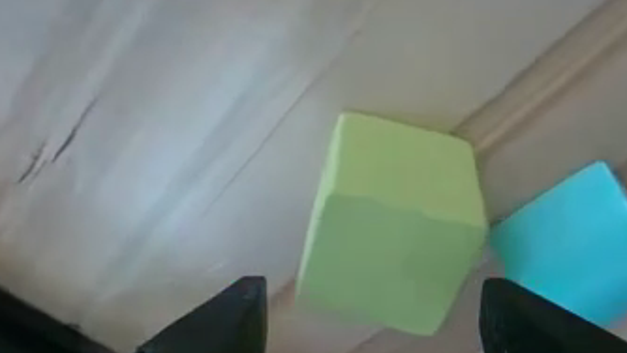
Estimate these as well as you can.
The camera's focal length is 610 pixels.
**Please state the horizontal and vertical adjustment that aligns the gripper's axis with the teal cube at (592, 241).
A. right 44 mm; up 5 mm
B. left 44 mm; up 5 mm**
A

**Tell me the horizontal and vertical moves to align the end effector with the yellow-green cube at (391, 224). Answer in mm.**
right 1 mm; up 16 mm

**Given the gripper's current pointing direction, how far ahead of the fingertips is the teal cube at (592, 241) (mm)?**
18 mm

